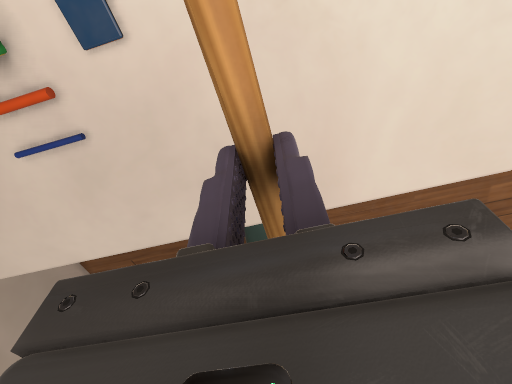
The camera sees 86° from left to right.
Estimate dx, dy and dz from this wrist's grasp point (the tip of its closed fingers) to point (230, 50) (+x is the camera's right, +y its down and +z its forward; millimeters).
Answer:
(-12, -35, -44)

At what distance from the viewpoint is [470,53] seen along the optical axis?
42.1 centimetres

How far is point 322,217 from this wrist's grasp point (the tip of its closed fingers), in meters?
0.074

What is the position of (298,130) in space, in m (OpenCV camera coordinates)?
(0.077, -0.111, 0.492)

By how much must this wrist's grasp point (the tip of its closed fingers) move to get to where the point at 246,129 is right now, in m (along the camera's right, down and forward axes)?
(-0.006, -0.008, -0.024)

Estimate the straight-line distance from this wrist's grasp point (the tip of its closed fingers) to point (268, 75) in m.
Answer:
0.329

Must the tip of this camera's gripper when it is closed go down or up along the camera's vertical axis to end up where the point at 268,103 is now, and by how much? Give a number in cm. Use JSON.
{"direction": "up", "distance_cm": 12.9}

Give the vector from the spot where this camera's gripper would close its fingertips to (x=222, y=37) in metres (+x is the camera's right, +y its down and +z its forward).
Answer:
(-0.014, -0.039, -0.047)

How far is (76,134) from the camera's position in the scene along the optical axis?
49.0cm

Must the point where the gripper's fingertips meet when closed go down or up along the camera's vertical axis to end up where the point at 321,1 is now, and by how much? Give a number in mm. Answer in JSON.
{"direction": "up", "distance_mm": 244}

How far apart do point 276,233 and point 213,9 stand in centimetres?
11.7

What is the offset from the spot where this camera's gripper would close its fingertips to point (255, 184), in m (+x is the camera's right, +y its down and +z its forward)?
(-0.002, 0.017, -0.005)

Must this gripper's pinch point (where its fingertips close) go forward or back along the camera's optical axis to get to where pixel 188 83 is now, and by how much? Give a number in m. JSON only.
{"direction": "forward", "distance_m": 0.289}

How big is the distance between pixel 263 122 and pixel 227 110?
18 millimetres

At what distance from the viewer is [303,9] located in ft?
1.258

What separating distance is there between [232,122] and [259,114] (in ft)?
0.043

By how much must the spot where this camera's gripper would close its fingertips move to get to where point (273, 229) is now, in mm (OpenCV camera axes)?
(9, 43, 14)

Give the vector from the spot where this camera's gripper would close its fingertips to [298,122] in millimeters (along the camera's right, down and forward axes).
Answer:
(74, -102, 332)

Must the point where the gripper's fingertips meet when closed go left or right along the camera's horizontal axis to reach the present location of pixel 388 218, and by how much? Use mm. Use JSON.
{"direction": "right", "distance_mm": 29}

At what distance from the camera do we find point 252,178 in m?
0.145
